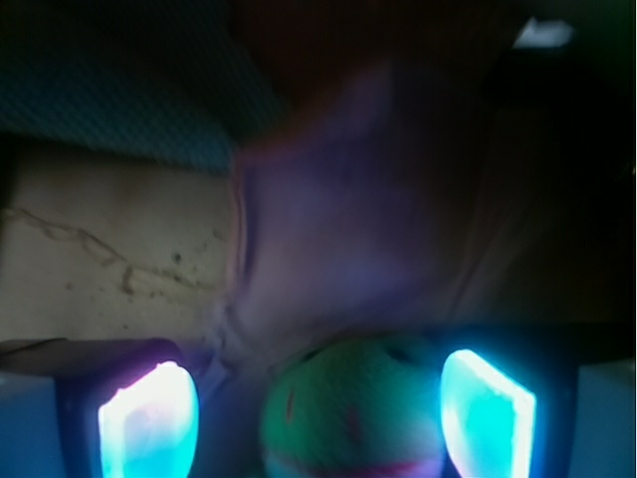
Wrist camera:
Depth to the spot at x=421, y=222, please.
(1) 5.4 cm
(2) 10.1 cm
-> 2
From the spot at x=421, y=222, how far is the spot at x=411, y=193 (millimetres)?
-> 9 mm
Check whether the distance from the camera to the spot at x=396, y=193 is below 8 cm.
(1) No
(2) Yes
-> 1
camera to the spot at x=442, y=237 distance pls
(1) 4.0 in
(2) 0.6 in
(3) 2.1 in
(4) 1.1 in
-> 1
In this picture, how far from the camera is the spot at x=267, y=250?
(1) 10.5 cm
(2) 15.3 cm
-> 1
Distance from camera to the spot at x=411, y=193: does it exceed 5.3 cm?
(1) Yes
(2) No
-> 1
